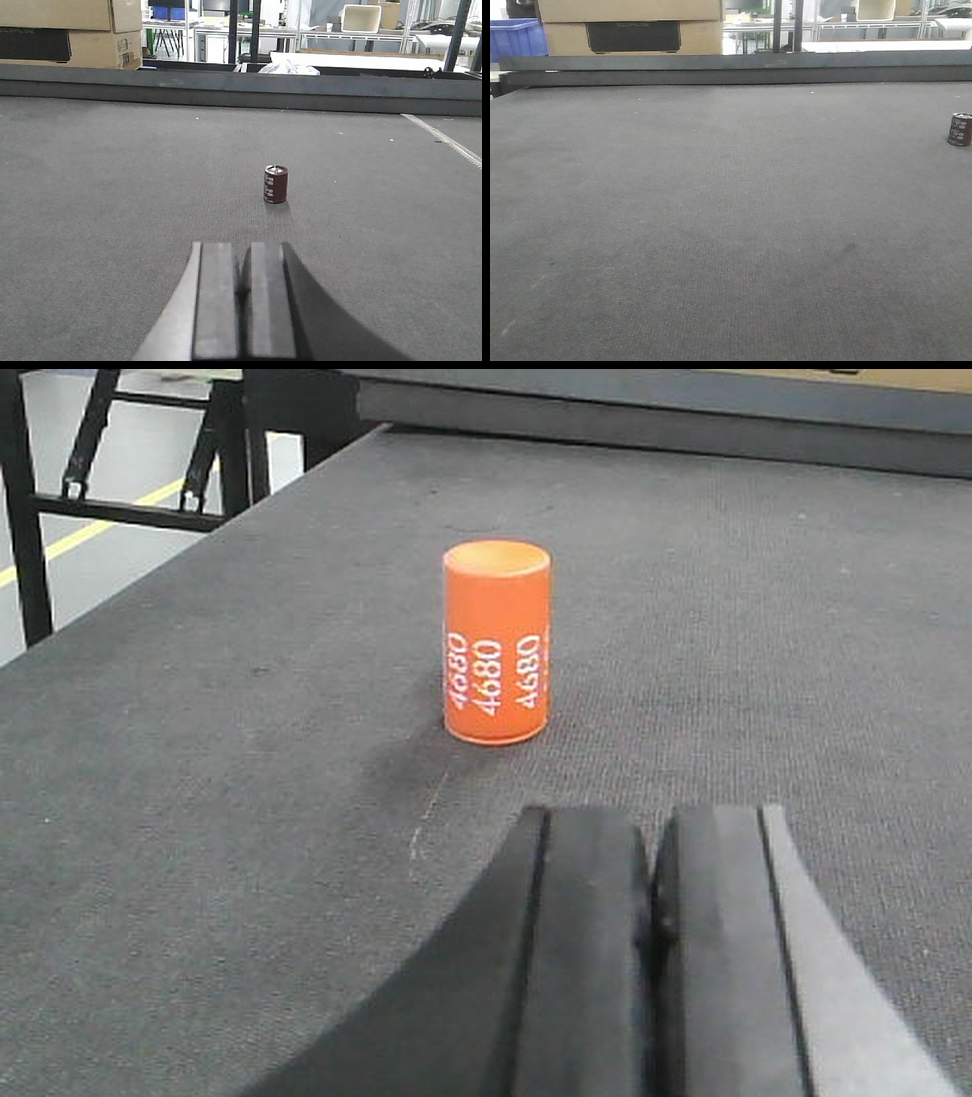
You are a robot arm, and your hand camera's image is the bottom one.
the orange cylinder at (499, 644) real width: 4.4 cm.
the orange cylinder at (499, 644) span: 9.0 cm.
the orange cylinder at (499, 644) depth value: 42.6 cm.
